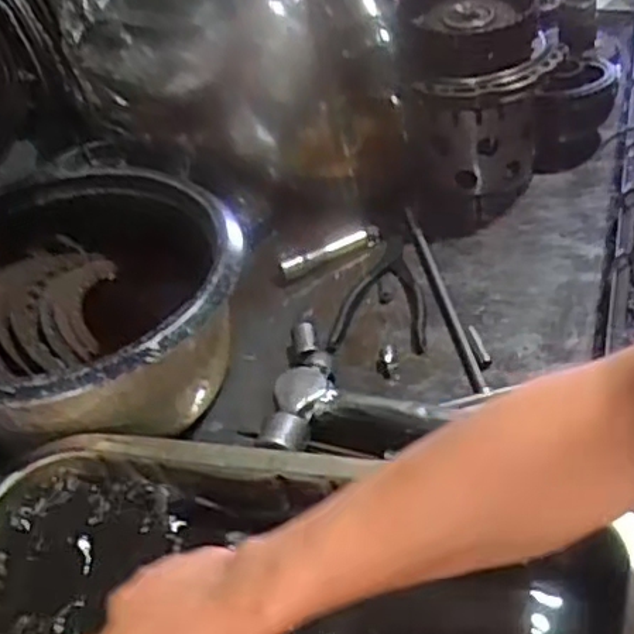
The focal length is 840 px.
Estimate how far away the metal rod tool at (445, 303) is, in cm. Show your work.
Edge pixels: (410, 211), (486, 395)
Physical size across the line of sight ≈ 20.0 cm
Size in the image = √((486 - 410)² + (395 - 211)²) = 199 px
Depth = focal length · physical size / size in the image = 840 · 20.0 / 199 = 84.4 cm
